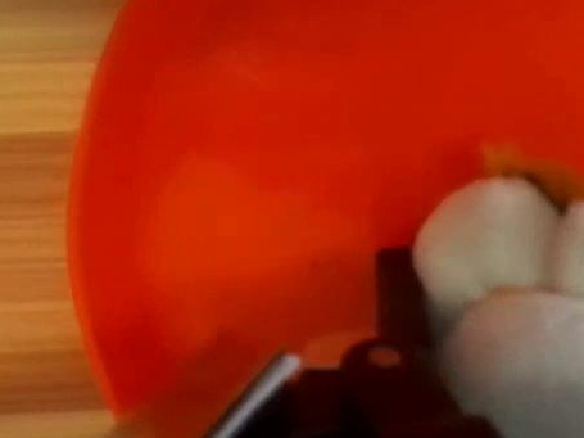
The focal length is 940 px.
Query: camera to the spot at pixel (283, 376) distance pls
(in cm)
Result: approx. 12.1 cm
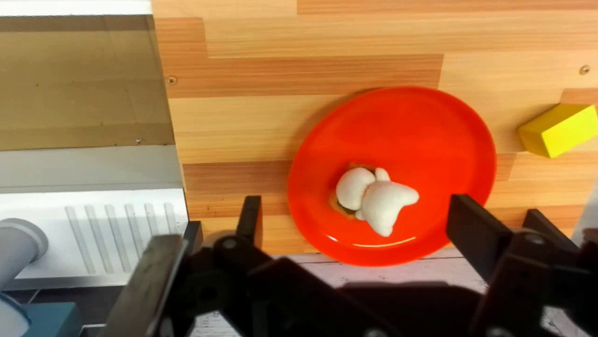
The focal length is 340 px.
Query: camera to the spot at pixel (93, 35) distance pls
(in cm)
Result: approx. 34.5 cm
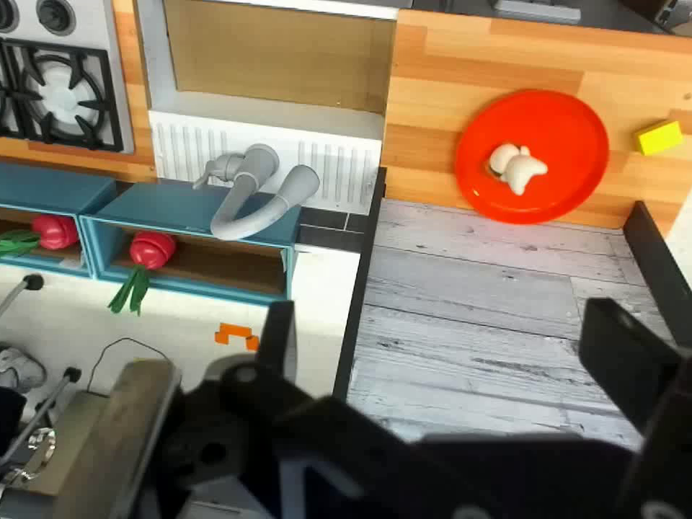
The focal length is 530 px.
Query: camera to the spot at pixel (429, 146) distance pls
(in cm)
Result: approx. 69.5 cm
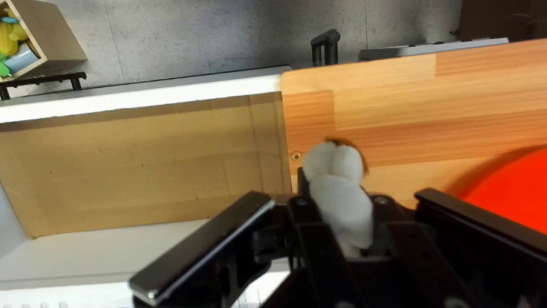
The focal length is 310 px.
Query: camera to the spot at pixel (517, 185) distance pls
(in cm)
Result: approx. 23.0 cm
